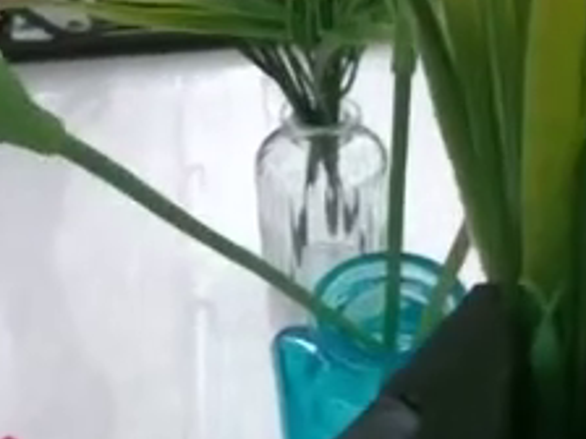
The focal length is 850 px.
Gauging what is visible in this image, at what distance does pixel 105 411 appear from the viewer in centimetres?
38.2

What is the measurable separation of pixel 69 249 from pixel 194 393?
0.123 m

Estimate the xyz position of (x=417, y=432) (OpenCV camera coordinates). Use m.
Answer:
(0.010, 0.017, 0.067)

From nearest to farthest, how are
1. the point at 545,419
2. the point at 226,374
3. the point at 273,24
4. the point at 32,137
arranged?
the point at 545,419, the point at 32,137, the point at 273,24, the point at 226,374

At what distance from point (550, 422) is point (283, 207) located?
0.304 meters

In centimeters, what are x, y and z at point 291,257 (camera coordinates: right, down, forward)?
(0.1, 1.7, 40.3)

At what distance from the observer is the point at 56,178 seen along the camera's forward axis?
1.688ft

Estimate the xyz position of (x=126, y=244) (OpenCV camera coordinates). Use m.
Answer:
(-0.082, 0.012, 0.465)

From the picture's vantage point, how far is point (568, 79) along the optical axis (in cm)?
8.6

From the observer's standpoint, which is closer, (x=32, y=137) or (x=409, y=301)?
(x=32, y=137)

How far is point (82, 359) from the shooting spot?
0.405m

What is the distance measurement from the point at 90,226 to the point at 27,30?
0.677 feet

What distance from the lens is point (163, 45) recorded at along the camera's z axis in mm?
628

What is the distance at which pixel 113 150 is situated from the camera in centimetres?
53.6

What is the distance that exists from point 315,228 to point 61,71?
0.297 metres

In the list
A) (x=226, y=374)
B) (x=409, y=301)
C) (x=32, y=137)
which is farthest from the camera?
(x=226, y=374)

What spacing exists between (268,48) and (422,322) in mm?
146

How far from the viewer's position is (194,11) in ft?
0.978

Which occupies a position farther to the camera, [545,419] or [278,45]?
[278,45]

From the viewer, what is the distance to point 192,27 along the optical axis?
0.999 feet

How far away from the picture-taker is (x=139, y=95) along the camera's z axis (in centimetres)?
58.4

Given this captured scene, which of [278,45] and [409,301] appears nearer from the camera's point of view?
[409,301]

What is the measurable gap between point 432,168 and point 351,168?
135mm
